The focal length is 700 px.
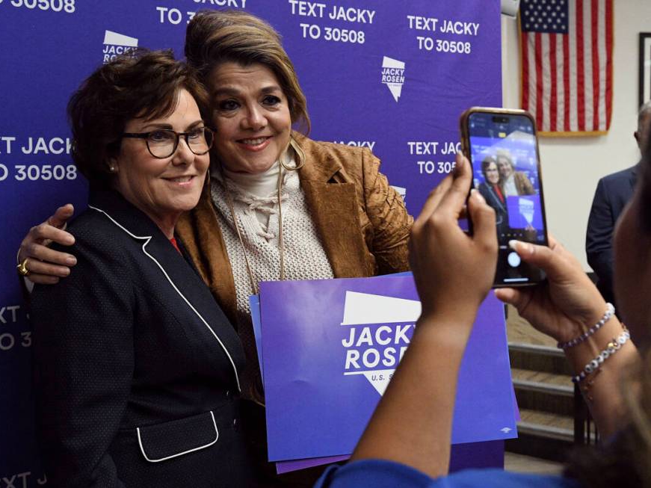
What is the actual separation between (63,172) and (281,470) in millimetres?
1004

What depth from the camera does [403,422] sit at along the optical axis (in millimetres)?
731

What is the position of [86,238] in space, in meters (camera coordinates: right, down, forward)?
(-0.50, -0.01, 1.46)

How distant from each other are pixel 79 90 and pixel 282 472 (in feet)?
3.37

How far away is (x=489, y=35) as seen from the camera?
2.89m

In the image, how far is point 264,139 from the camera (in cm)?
181

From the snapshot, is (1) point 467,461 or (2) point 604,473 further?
(1) point 467,461

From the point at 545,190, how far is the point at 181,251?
225 inches

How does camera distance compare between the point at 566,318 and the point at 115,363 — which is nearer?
the point at 566,318

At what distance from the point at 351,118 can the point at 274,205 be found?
0.82 m

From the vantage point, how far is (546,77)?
21.3 feet

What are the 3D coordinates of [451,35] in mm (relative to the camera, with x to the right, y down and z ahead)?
(499, -825, 2783)

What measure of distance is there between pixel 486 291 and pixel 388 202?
119 cm

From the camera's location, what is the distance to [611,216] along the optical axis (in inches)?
160

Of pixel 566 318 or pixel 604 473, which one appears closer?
pixel 604 473

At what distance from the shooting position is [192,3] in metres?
2.16

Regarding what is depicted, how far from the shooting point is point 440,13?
274 cm

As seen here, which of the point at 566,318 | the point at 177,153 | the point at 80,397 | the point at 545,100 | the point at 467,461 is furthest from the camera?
the point at 545,100

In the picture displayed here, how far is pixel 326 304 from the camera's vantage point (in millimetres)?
1733

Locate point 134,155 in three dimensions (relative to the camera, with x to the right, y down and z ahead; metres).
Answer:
(-0.43, -0.20, 1.58)

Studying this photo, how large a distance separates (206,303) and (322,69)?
3.90 ft

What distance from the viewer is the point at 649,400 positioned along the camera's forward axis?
1.87 ft

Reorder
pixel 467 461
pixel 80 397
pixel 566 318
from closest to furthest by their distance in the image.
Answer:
pixel 566 318
pixel 80 397
pixel 467 461
